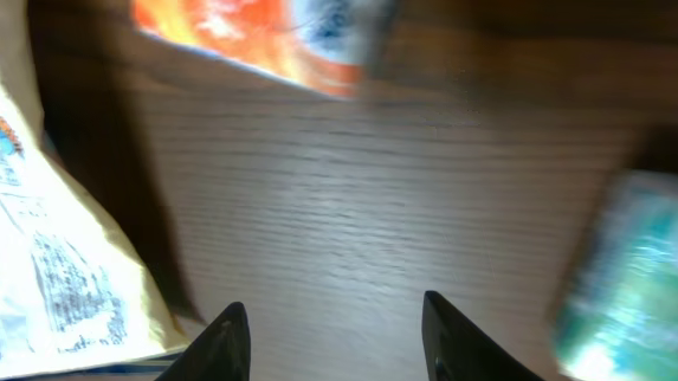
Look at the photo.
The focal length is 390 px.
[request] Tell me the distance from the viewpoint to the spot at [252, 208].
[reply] around 0.167 m
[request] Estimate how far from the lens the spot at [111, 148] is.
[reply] around 0.170 m
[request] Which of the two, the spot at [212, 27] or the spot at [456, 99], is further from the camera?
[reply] the spot at [456, 99]
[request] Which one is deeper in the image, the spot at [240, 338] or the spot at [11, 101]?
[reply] the spot at [11, 101]
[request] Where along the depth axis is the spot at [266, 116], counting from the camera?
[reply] around 0.148 m
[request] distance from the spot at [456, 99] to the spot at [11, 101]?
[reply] around 0.148 m
